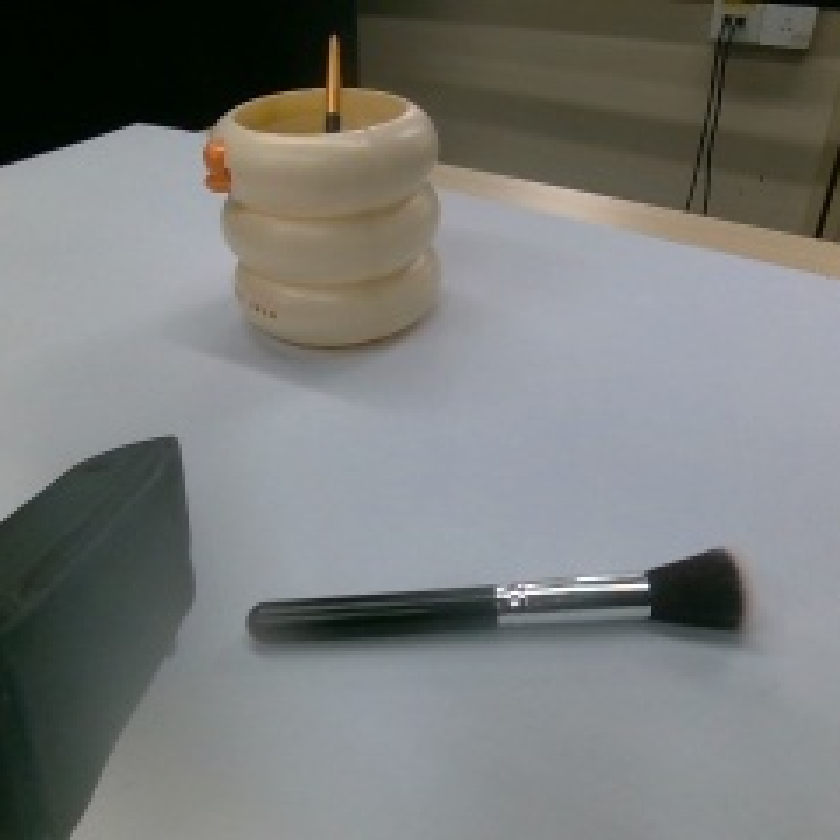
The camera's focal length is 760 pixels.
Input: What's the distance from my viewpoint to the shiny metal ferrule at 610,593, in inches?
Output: I'd estimate 8.9 inches.
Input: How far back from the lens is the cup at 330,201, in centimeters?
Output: It's 31.2 centimeters away.
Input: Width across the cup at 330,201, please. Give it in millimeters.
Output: I'd say 98 millimeters.
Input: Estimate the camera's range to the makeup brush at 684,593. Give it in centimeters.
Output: It's about 22.5 centimeters away.
